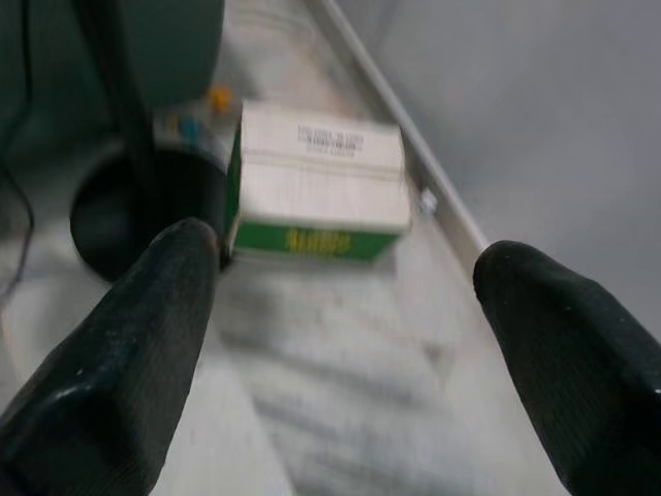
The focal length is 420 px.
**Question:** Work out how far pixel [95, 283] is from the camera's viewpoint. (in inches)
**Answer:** 28.1

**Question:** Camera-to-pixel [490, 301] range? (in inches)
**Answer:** 3.8

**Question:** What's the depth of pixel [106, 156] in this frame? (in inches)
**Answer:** 31.1

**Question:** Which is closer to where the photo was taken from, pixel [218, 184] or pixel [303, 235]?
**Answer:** pixel [303, 235]

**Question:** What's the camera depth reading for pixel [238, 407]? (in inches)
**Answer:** 27.0

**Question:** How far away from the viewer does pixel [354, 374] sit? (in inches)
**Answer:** 29.5

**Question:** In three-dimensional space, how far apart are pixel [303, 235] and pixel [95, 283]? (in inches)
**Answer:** 14.6

